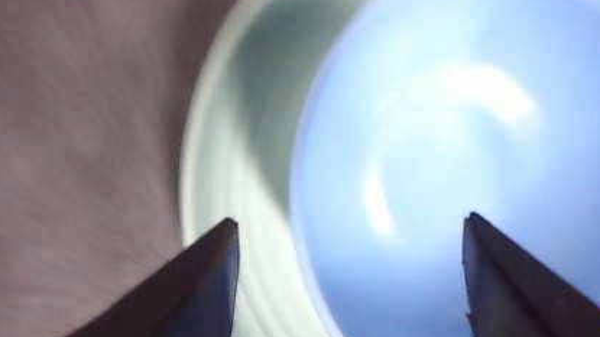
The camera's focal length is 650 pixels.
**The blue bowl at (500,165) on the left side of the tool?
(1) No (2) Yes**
(1)

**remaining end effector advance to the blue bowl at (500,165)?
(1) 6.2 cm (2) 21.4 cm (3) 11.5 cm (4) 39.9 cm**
(3)

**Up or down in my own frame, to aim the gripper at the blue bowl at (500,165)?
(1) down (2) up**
(1)

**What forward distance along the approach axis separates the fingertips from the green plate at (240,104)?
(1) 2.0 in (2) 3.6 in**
(2)

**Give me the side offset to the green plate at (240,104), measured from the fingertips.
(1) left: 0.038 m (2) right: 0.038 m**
(1)

